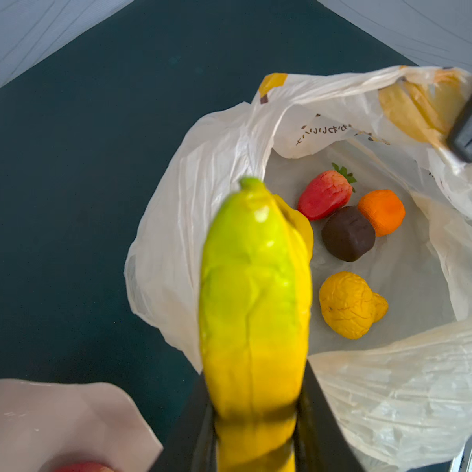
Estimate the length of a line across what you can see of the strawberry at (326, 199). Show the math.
Physical span ≈ 4.9 cm
Edge pixels: (311, 181), (335, 211)
Apparent span = √((335 − 311)² + (211 − 181)²) = 38 px
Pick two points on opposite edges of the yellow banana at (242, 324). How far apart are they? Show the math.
Physical span ≈ 2.9 cm
Edge pixels: (198, 322), (308, 328)
Apparent span = √((308 − 198)² + (328 − 322)²) = 110 px
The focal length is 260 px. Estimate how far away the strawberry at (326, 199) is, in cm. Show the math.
Depth = focal length × physical span / apparent span = 260 × 4.9 / 38 = 33.5 cm
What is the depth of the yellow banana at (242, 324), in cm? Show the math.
Depth = focal length × physical span / apparent span = 260 × 2.9 / 110 = 6.9 cm
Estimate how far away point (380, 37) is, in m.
0.538
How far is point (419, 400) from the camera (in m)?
0.140
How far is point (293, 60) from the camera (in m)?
0.466
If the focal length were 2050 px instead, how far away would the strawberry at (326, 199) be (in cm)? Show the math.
Depth = focal length × physical span / apparent span = 2050 × 4.9 / 38 = 264.3 cm
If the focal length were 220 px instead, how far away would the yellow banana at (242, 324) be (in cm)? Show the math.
Depth = focal length × physical span / apparent span = 220 × 2.9 / 110 = 5.8 cm
